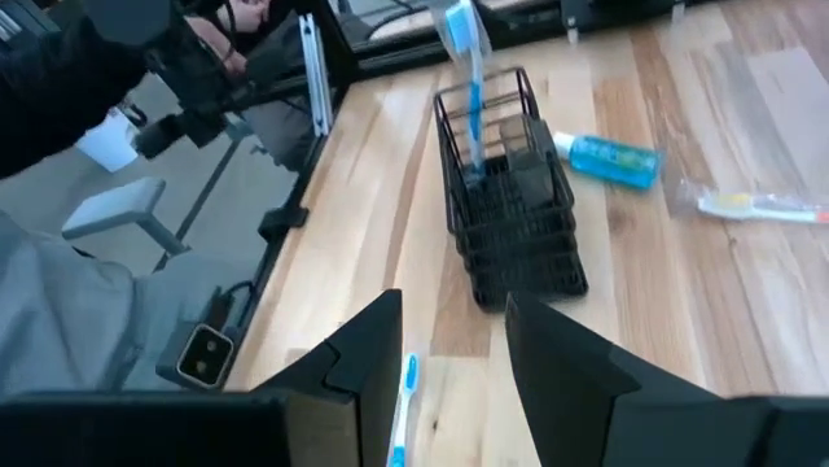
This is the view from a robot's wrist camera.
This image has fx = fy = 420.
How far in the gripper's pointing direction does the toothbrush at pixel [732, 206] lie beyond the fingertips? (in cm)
About 18.6 cm.

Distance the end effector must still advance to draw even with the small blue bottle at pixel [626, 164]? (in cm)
About 24.2 cm.

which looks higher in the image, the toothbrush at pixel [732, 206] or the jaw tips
The toothbrush at pixel [732, 206].

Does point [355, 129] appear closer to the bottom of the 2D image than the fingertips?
No.

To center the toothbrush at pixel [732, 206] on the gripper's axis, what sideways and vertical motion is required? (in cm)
Right by 21.3 cm, down by 2.8 cm.

